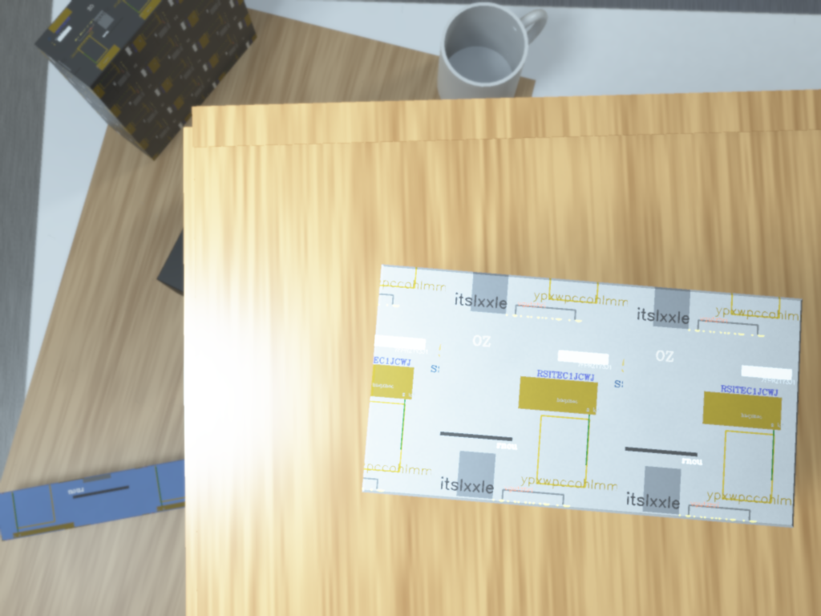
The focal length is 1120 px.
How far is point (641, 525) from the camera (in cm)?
41.1
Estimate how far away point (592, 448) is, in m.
0.339
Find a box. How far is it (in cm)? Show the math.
Location: (584, 396)
Edge pixels: (372, 378), (797, 413)
Size in the image = sqrt((797 - 372)^2 + (413 - 378)^2) = 426 px
Physical size ≈ 13.0 cm
Depth = focal length * physical size / size in the image = 1120 * 13.0 / 426 = 34.2 cm
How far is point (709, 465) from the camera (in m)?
0.338
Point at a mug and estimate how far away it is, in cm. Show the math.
Location: (485, 51)
Edge pixels: (440, 48), (526, 56)
Size in the image = sqrt((526 - 440)^2 + (56 - 48)^2) = 86 px
Physical size ≈ 8.1 cm
Depth = focal length * physical size / size in the image = 1120 * 8.1 / 86 = 105.5 cm
